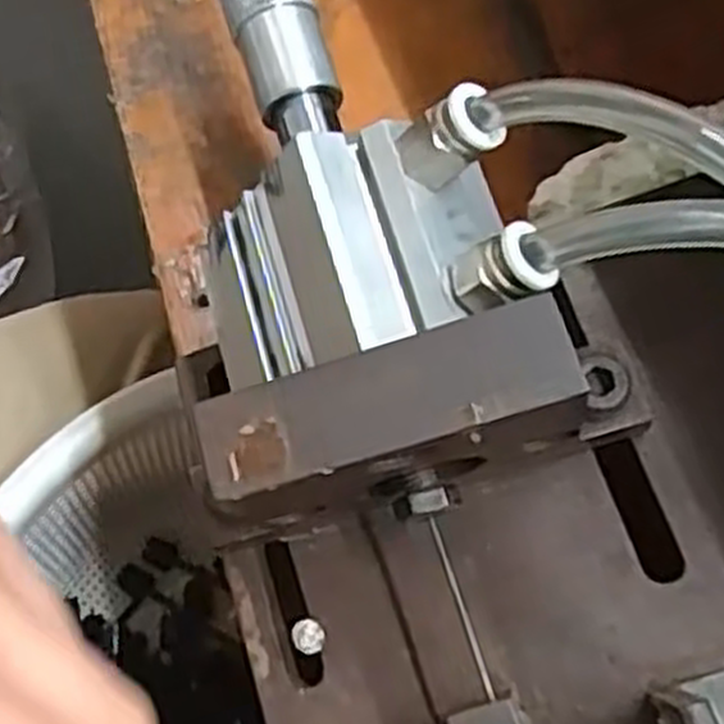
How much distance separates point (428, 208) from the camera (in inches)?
8.35

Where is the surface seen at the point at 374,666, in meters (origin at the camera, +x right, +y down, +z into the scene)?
(0.001, 0.070, 0.244)

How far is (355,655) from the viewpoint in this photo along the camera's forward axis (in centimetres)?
24.5

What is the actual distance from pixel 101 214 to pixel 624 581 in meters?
0.843

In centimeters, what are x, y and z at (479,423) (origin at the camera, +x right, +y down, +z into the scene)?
(2.0, 1.0, 18.4)

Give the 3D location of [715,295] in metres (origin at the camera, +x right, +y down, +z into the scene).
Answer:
(0.084, -0.017, 0.257)

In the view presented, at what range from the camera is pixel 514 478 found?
0.250 m

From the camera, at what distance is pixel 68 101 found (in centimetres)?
99.3

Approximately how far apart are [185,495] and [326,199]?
0.357 metres

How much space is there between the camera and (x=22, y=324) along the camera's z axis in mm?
509

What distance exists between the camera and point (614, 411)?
0.230m

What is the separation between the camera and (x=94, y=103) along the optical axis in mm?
981

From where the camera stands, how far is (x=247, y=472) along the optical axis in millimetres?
188

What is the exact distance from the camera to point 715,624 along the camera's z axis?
0.236m
